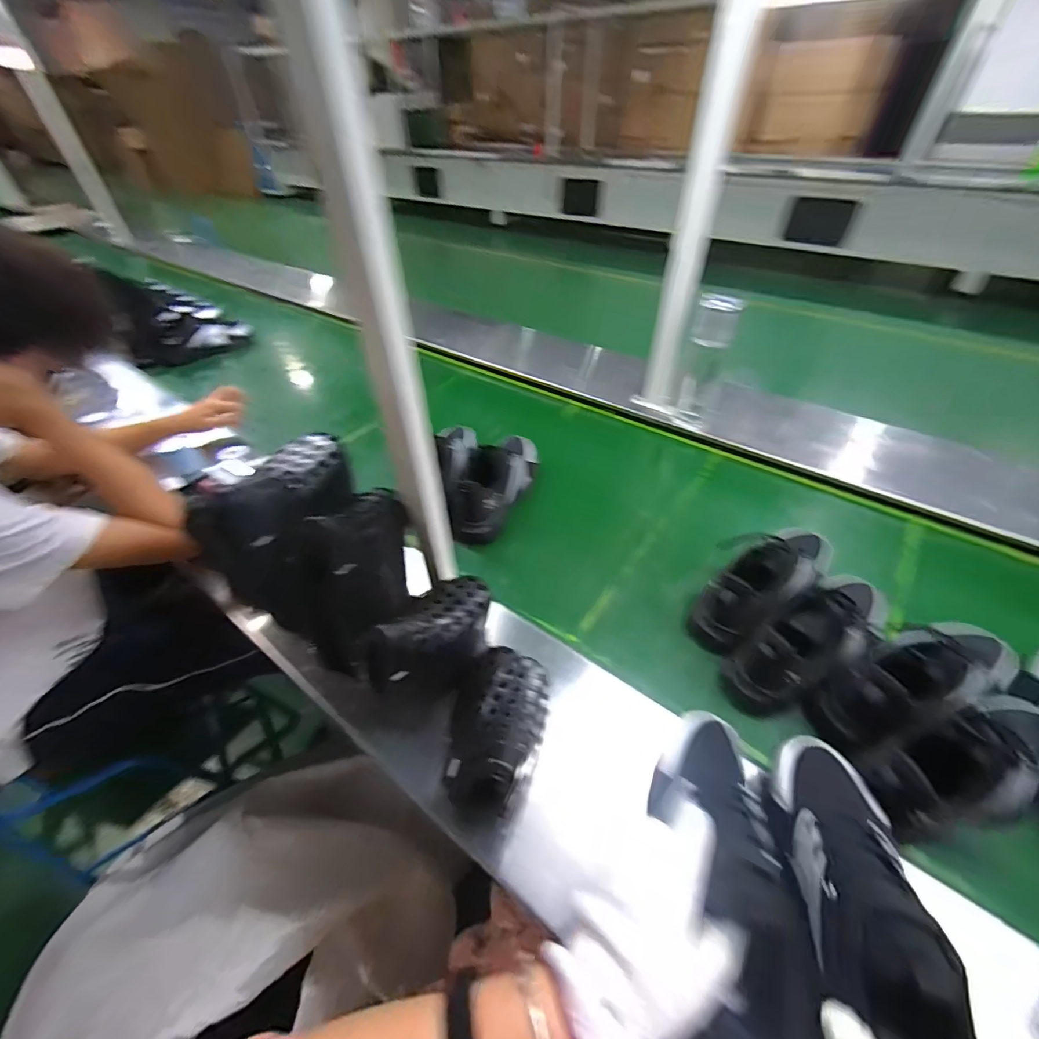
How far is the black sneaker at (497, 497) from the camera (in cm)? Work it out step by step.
Edge pixels: (520, 436), (457, 541)
Real span across the view ≈ 21.4 cm
Apparent span = sqrt((520 - 457)^2 + (541 - 436)^2) = 122 px
Focal length ≈ 440 px
Distance = focal length * real span / apparent span = 440 * 21.4 / 122 = 77.2 cm
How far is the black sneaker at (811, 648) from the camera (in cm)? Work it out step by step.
Edge pixels: (729, 702), (875, 589)
Real span across the view ≈ 23.2 cm
Apparent span = sqrt((875 - 729)^2 + (702 - 589)^2) = 185 px
Distance = focal length * real span / apparent span = 440 * 23.2 / 185 = 55.2 cm
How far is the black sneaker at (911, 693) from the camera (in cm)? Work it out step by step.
Edge pixels: (812, 732), (999, 639)
Real span across the view ≈ 23.3 cm
Apparent span = sqrt((999 - 812)^2 + (732 - 639)^2) = 209 px
Distance = focal length * real span / apparent span = 440 * 23.3 / 209 = 49.1 cm
